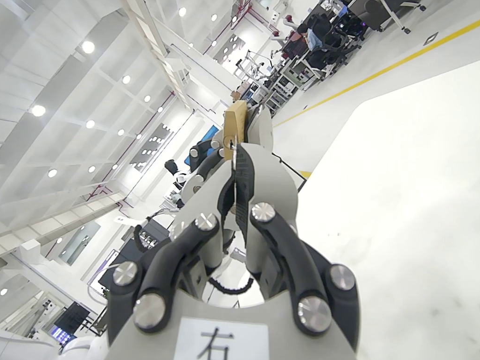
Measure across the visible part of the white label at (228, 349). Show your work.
Physical span ~ 2.3 cm
Edges: (176, 345), (268, 353)
Span in the image = sqrt((268 - 176)**2 + (353 - 345)**2) = 92 px
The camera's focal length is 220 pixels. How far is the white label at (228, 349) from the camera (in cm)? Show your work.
Depth = focal length * physical span / span in the image = 220 * 2.3 / 92 = 5.5 cm
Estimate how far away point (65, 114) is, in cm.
390.5
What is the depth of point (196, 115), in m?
6.436
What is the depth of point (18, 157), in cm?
355.7
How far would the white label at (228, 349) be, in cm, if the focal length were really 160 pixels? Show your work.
Depth = focal length * physical span / span in the image = 160 * 2.3 / 92 = 4.0 cm
